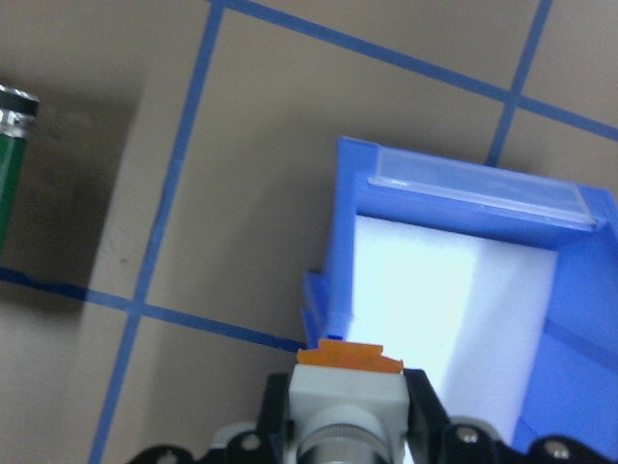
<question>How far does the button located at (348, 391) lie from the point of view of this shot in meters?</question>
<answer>0.138 m.</answer>
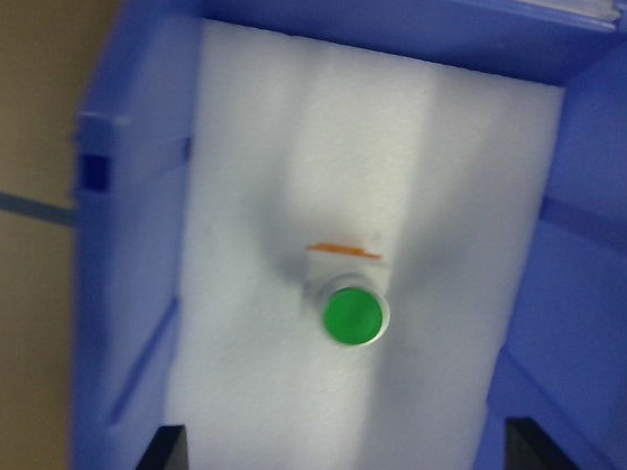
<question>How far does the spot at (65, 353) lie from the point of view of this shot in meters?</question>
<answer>0.297 m.</answer>
